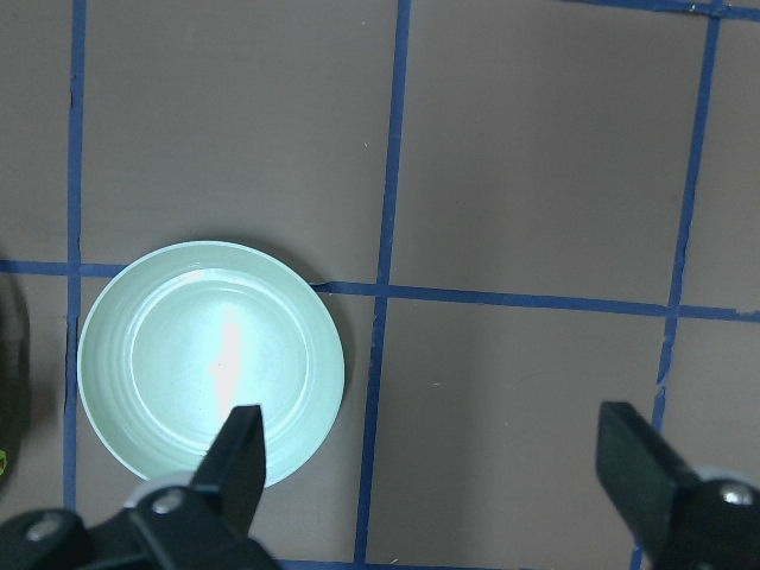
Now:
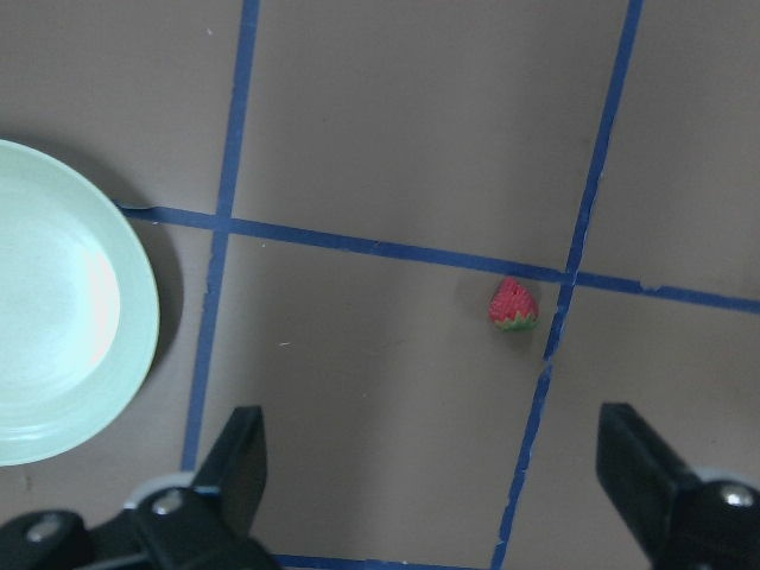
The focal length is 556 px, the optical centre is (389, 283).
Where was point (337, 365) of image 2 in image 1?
[481, 399]
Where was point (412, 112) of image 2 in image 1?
[527, 187]
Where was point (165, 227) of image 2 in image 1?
[338, 296]
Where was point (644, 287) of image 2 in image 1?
[739, 314]
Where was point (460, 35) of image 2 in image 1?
[561, 123]
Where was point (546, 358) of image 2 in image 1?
[659, 381]
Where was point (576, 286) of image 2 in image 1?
[679, 318]
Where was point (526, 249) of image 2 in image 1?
[632, 290]
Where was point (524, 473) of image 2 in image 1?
hidden
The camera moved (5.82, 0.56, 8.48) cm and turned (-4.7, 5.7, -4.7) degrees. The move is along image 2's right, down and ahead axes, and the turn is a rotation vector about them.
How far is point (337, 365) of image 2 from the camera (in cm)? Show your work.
Same point in image 1: (481, 399)
Lens distortion: small
Corrected for the turn = (481, 399) rotated by (4.7, -5.7, 4.7) degrees = (416, 356)
Disparity in x = 416 − 337 = 79 px
Pixels from centre = 416 − 389 = 27 px
Depth = (focal length × move right − pixels from centre × move ahead) ÷ disparity = (556 × 5.82 − 27 × 8.48) ÷ 79 = (3235.92 − 228.96) ÷ 79 = 3006.96 ÷ 79 = 38.1 cm
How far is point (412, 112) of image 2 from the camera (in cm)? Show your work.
Same point in image 1: (527, 187)
Lens distortion: small
Corrected for the turn = (527, 187) rotated by (4.7, -5.7, 4.7) degrees = (481, 151)
Disparity in x = 481 − 412 = 69 px
Pixels from centre = 481 − 389 = 92 px
Depth = (focal length × move right − pixels from centre × move ahead) ÷ disparity = (556 × 5.82 − 92 × 8.48) ÷ 69 = (3235.92 − 780.16) ÷ 69 = 2455.76 ÷ 69 = 35.6 cm
